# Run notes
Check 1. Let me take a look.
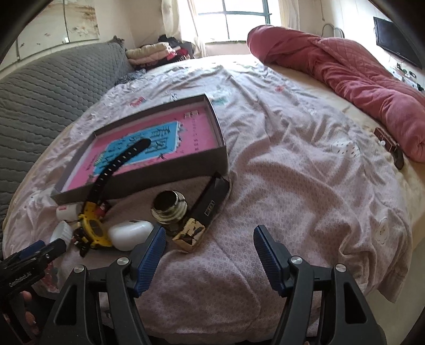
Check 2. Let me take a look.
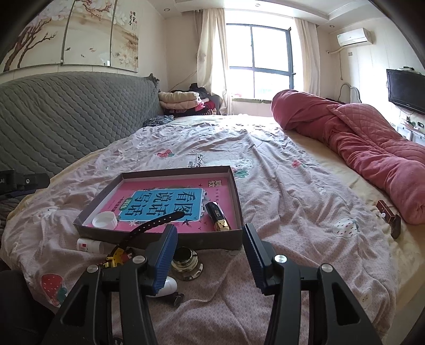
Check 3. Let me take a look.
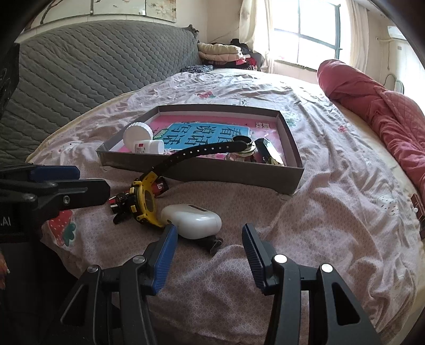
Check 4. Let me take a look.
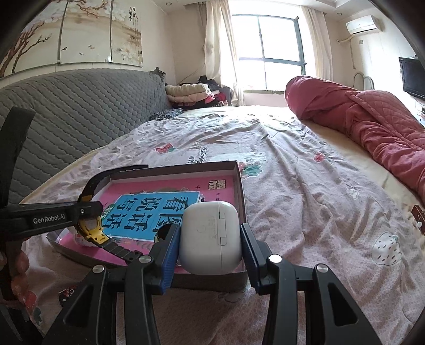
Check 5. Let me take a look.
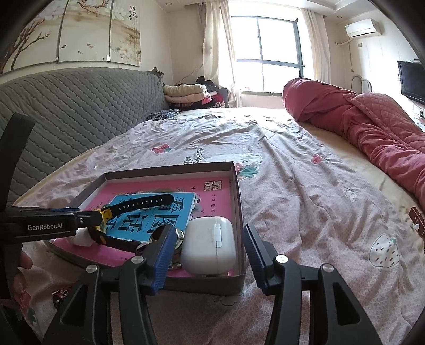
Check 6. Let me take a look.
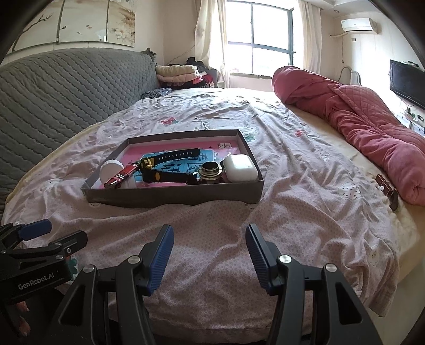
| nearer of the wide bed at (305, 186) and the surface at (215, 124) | the wide bed at (305, 186) |
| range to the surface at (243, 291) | 5.4 inches |
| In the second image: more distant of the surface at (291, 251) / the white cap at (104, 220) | the white cap at (104, 220) |
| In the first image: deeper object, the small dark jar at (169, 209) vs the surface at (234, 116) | the surface at (234, 116) |
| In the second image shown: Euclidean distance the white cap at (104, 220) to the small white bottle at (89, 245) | 2.5 inches |
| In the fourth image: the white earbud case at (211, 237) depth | 4.1 inches |
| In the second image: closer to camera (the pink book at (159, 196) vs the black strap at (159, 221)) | the black strap |
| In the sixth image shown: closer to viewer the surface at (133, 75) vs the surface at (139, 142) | the surface at (139, 142) |
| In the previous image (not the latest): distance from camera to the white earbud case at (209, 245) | 4.8 inches |
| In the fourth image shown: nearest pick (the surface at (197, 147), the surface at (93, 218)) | the surface at (93, 218) |
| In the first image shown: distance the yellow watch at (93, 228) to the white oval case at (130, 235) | 2.4 inches |
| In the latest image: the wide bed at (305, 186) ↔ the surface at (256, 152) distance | 5.5 inches |
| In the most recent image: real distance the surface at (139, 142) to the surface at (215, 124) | 10.8 inches |
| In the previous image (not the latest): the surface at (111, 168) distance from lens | 16.9 inches |
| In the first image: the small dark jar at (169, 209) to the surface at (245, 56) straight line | 58.6 inches |
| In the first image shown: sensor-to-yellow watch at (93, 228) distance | 5.6 inches |
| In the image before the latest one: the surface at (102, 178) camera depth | 12.7 inches |
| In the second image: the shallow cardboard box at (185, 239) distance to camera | 8.2 inches |
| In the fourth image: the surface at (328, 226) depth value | 6.7 inches |
